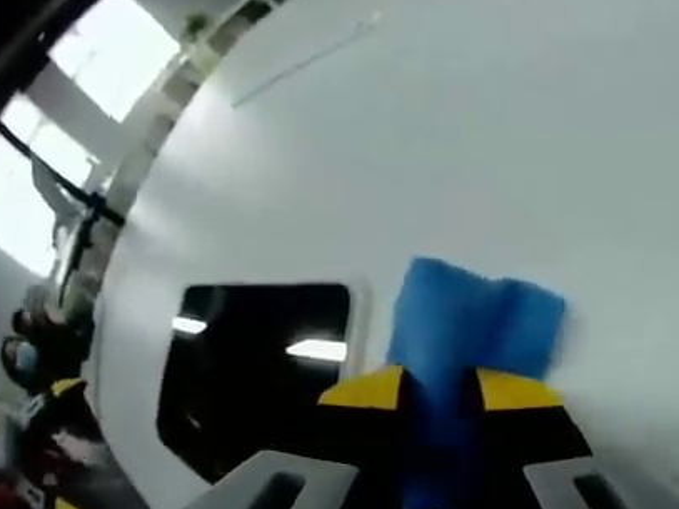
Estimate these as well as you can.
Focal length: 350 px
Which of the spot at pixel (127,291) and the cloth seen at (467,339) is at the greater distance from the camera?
My answer is the spot at pixel (127,291).
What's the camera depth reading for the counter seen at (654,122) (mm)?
Close to 115 mm.
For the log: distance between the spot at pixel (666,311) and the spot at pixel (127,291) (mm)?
My estimate is 660 mm.
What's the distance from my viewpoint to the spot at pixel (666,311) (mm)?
Looks like 91 mm.
